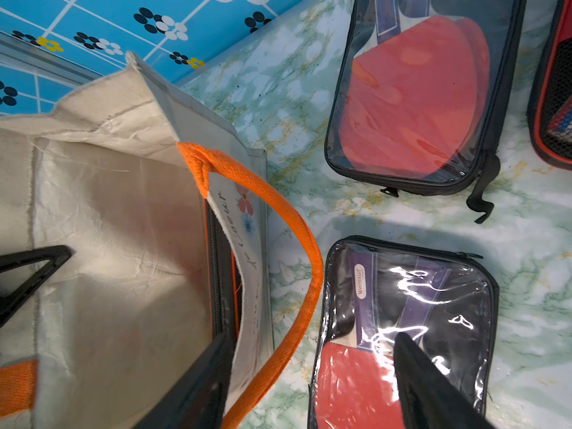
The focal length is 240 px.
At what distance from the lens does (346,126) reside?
285 mm

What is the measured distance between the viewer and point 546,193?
198mm

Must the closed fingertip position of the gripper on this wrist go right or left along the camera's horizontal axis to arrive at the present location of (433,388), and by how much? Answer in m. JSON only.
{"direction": "right", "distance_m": 0.029}

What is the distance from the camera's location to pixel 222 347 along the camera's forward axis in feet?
0.30

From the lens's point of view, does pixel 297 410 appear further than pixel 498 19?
Yes

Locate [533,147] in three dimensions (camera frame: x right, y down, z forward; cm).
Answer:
(22.4, -5.7, 20.0)

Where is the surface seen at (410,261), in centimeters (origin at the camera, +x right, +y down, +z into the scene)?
(12.7, 4.4, 23.6)

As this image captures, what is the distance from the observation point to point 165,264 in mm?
348

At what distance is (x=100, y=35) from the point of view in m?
0.49

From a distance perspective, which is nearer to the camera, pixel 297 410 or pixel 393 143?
pixel 393 143

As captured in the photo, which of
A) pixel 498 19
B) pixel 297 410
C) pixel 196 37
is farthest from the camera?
pixel 196 37

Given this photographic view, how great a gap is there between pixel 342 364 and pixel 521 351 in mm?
167

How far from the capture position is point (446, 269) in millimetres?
218

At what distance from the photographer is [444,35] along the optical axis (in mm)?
233

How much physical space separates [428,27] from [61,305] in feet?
1.54

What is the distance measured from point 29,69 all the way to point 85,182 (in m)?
0.48

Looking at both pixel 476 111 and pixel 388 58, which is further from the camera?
pixel 388 58

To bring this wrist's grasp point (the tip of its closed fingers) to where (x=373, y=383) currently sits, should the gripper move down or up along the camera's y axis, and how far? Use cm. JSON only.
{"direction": "down", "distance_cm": 11.7}

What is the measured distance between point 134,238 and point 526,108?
0.44 m

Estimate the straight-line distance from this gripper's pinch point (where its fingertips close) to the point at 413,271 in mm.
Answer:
183

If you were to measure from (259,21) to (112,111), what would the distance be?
361mm

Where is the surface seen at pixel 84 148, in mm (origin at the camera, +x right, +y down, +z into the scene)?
(-204, -63, 260)

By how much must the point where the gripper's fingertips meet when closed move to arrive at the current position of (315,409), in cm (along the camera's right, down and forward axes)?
(2.9, 17.0, 19.4)

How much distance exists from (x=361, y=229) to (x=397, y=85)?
159mm

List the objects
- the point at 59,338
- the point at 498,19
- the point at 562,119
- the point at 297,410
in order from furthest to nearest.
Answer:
the point at 297,410 → the point at 59,338 → the point at 498,19 → the point at 562,119

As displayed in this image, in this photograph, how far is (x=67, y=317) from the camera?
26.6cm

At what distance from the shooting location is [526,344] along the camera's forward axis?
20.0 cm
